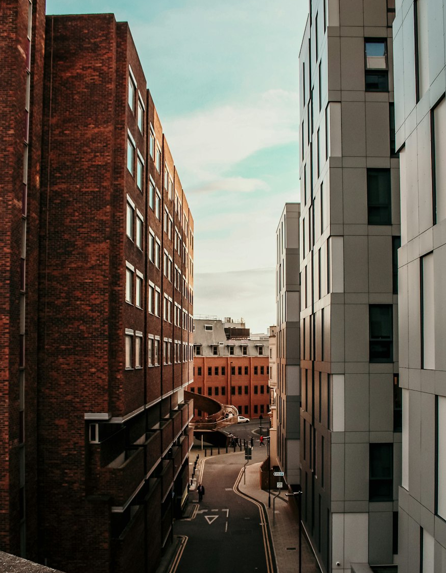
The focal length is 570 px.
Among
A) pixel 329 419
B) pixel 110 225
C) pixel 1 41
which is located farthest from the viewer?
pixel 329 419

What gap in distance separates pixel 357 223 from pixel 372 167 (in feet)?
8.36

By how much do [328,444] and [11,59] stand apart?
18.6 m

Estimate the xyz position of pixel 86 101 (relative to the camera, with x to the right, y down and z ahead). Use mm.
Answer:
(-4798, -6468, 19912)

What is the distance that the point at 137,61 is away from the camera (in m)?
23.9

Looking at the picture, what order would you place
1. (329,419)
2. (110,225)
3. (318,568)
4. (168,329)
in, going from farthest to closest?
1. (168,329)
2. (318,568)
3. (329,419)
4. (110,225)

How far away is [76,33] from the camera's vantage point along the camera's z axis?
19995 mm

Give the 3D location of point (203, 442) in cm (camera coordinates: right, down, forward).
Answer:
(-257, 2017, 7354)

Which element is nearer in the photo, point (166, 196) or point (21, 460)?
point (21, 460)

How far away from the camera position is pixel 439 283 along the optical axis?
10653 millimetres

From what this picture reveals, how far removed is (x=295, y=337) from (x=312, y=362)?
13982mm

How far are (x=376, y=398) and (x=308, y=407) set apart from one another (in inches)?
311

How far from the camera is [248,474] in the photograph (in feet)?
186

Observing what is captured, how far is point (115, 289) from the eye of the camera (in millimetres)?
20507

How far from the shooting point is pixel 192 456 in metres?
68.6

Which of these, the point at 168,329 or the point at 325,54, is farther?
the point at 168,329

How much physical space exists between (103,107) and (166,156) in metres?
15.3

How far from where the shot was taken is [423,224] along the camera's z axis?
1160 centimetres

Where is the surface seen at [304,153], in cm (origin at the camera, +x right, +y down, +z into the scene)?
(474, -770, 3266)

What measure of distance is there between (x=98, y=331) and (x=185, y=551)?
65.1 ft

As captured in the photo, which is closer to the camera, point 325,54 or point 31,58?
point 31,58

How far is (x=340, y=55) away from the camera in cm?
2470

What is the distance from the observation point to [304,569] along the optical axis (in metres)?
29.6
